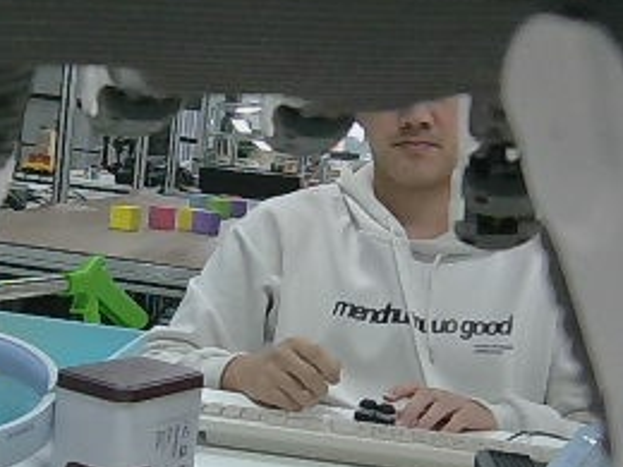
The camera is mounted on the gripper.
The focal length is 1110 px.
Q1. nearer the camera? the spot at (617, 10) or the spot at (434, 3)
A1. spot at (617, 10)

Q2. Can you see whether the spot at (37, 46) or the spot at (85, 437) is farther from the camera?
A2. spot at (85, 437)

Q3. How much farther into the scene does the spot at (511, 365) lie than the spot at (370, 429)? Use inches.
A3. 13

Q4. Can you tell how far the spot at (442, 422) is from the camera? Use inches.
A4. 46

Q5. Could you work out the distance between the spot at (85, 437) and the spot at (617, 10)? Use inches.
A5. 24

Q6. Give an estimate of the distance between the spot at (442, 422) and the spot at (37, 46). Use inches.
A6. 43

